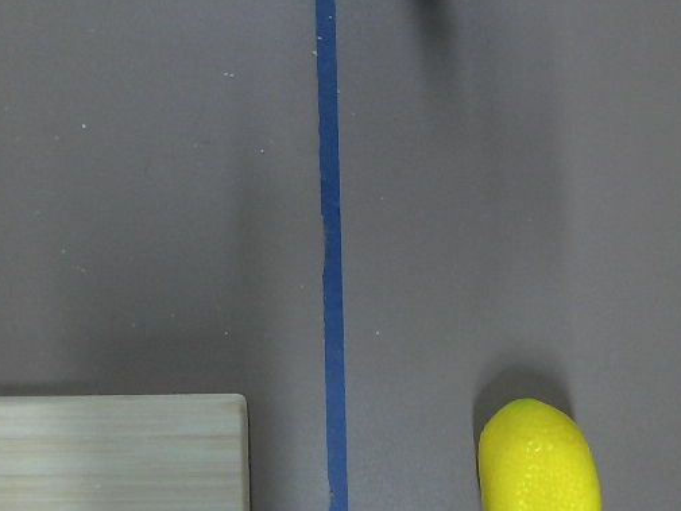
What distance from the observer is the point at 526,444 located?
0.921 ft

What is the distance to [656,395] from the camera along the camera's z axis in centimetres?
31.5

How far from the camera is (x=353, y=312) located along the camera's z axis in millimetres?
322

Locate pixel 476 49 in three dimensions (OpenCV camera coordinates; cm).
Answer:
(7.0, -10.6, 31.6)

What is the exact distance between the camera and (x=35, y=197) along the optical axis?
1.081 feet

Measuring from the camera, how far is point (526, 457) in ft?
0.915

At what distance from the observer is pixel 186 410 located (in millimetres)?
315

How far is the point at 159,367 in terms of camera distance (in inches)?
12.87

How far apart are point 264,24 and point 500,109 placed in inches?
5.07

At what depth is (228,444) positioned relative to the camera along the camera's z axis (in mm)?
314

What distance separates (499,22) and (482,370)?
0.179m

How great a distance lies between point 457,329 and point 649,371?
4.00 inches

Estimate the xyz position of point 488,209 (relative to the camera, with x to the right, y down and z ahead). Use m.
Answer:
(0.076, -0.024, 0.318)

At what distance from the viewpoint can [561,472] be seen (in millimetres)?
274

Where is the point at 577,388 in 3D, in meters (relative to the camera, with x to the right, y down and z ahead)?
(0.122, 0.069, 0.316)

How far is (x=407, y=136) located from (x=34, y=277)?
0.674ft

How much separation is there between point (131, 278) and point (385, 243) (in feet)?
0.432

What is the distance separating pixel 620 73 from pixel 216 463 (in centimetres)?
28.5
